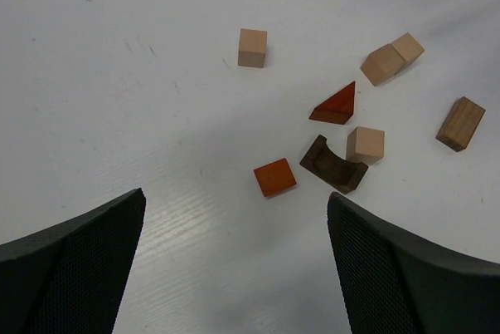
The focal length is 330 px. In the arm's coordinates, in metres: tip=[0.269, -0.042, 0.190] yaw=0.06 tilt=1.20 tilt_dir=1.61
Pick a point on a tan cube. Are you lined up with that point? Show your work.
Tan cube: pixel (365, 140)
Where the gripper would land, going straight down: (232, 234)
Offset right in the picture ≈ 0.134 m
Offset up in the picture ≈ 0.093 m
Picture right, in the arm's axes = (cos(yaw), sin(yaw)) = (cos(0.06), sin(0.06)) = (0.998, 0.060)
Picture up, in the arm's axes = (-sin(yaw), cos(yaw)) = (-0.060, 0.998)
Move = offset right × picture right + offset up × picture up = 0.134 × (0.998, 0.060) + 0.093 × (-0.060, 0.998) = (0.128, 0.101) m
Target = tip + move = (0.269, -0.042) + (0.128, 0.101) = (0.397, 0.059) m
Distance to move = √(0.128² + 0.101²) = 0.163 m
Lined up (within 0.02 m)? 0.163 ≥ 0.02, so no
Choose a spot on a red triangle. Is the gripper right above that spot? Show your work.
Red triangle: pixel (337, 109)
Where the gripper would land, going straight down: (232, 234)
Offset right in the picture ≈ 0.107 m
Offset up in the picture ≈ 0.127 m
Picture right, in the arm's axes = (cos(yaw), sin(yaw)) = (cos(0.06), sin(0.06)) = (0.998, 0.060)
Picture up, in the arm's axes = (-sin(yaw), cos(yaw)) = (-0.060, 0.998)
Move = offset right × picture right + offset up × picture up = 0.107 × (0.998, 0.060) + 0.127 × (-0.060, 0.998) = (0.099, 0.133) m
Target = tip + move = (0.269, -0.042) + (0.099, 0.133) = (0.368, 0.091) m
Distance to move = √(0.099² + 0.133²) = 0.166 m
Lined up (within 0.02 m)? 0.166 ≥ 0.02, so no
